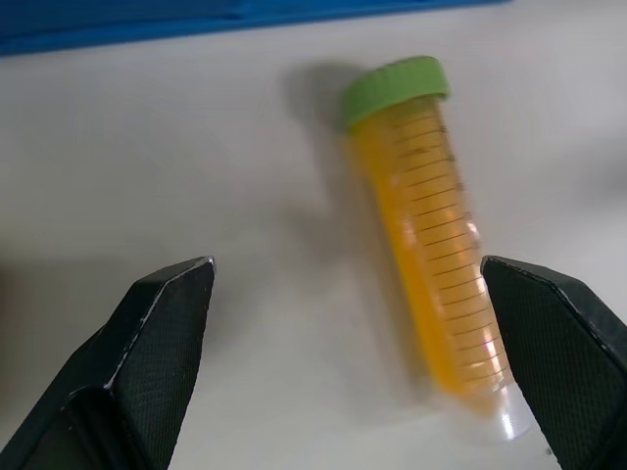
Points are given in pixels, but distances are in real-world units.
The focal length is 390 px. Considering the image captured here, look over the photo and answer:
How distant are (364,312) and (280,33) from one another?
111mm

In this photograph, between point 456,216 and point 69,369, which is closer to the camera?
point 69,369

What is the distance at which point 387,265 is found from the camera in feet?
0.492

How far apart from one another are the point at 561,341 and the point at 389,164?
0.082m

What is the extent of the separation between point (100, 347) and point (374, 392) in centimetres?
10.7

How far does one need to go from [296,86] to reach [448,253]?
8.4 cm

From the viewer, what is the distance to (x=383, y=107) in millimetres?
129

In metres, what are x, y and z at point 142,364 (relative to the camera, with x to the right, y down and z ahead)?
(-0.028, 0.021, 0.062)

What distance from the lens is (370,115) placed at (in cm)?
13.2

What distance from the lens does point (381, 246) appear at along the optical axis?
0.150 m

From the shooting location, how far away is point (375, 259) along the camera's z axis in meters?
0.149

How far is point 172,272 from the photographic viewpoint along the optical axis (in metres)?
0.082

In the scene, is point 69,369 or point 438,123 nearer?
point 69,369

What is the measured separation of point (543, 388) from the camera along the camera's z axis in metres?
0.074

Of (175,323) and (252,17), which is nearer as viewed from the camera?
(175,323)

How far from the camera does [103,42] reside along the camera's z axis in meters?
0.131

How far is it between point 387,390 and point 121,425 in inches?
4.25

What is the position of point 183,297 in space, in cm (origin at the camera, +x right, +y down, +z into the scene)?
(-2.7, 1.3, 8.0)

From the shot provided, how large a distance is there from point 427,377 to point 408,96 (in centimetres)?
10.4

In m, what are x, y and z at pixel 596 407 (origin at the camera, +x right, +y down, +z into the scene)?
(0.045, 0.028, 0.061)

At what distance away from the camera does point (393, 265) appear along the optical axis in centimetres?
15.1
